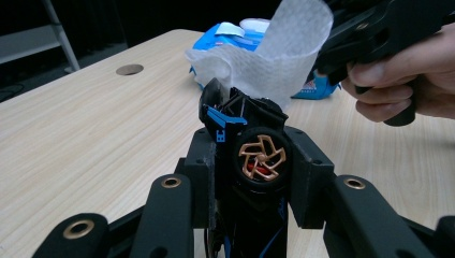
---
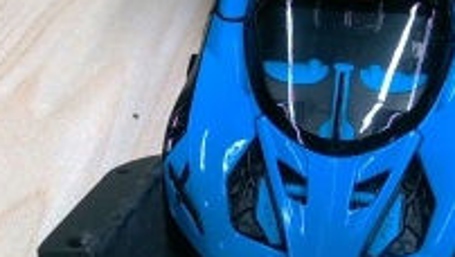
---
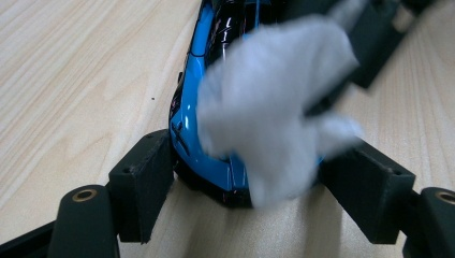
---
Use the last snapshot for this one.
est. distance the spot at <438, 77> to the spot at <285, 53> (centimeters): 12.3
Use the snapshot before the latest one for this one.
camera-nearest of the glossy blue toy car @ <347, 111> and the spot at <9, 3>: glossy blue toy car @ <347, 111>
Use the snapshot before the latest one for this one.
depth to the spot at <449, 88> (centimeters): 8.2
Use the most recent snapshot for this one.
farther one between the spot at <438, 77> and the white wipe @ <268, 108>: spot at <438, 77>
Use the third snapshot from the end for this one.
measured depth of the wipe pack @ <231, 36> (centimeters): 34.0
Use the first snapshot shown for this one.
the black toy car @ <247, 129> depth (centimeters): 8.9
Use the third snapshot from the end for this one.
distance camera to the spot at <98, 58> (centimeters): 189.9
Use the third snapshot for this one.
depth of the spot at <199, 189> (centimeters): 8.7
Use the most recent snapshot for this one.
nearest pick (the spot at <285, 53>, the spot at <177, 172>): spot at <285, 53>
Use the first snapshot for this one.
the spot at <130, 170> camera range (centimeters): 24.3
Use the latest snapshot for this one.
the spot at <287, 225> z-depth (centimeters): 9.6
